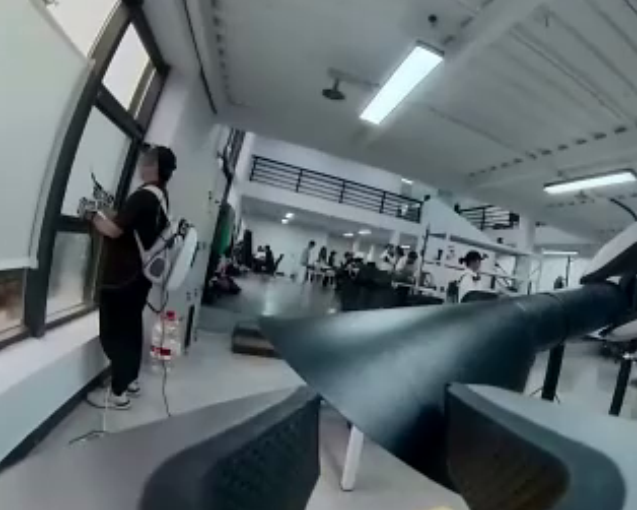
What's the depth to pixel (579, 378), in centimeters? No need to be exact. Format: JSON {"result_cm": 320}
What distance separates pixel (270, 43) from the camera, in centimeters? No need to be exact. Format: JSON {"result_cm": 234}
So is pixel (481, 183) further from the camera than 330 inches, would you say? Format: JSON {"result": false}
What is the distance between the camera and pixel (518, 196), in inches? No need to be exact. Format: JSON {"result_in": 146}
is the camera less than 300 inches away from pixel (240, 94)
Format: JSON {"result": true}
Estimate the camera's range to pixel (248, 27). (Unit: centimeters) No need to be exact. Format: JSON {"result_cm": 217}
